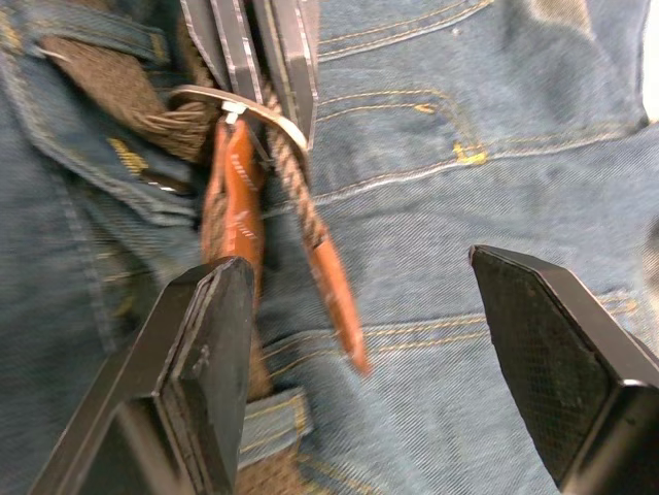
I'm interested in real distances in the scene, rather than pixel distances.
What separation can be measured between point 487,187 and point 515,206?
1.7 centimetres

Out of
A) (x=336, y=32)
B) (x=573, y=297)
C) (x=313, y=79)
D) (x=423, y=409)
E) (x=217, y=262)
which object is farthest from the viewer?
(x=336, y=32)

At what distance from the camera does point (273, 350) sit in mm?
129

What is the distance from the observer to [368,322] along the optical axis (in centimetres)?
14.3

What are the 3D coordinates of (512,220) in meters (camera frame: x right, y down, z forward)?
(0.082, -0.010, 0.185)

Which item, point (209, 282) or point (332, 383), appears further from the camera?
point (332, 383)

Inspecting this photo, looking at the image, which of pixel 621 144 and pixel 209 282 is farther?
pixel 621 144

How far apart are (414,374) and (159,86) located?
0.438ft

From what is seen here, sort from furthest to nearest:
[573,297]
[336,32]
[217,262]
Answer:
[336,32], [217,262], [573,297]

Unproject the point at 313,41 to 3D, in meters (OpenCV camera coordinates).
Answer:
(-0.005, -0.056, 0.113)

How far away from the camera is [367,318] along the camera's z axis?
0.14 meters

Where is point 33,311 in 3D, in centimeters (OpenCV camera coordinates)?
(-7.9, 1.8, 10.6)

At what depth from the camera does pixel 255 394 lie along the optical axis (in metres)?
0.12

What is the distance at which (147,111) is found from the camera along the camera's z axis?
0.394ft

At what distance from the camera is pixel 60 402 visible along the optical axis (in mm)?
103

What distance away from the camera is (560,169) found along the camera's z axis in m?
0.20

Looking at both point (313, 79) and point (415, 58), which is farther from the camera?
point (415, 58)

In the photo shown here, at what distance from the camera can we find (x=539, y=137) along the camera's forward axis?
21.0cm

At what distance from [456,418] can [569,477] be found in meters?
0.08

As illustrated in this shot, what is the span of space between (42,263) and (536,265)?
4.84 inches

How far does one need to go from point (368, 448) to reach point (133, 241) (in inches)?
3.76

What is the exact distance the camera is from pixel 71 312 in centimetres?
10.9

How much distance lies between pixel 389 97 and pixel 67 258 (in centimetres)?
14.1
